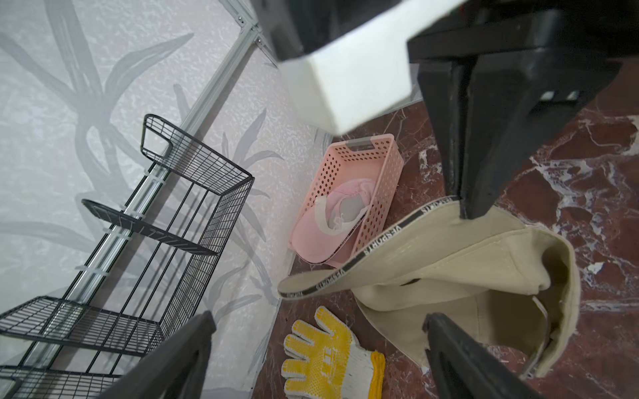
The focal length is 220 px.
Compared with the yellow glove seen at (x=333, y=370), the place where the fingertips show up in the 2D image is higher.
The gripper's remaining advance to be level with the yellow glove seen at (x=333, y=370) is 17.0cm.
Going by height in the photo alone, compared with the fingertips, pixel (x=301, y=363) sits lower.
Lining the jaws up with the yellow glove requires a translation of 2.9cm right and 36.0cm down.
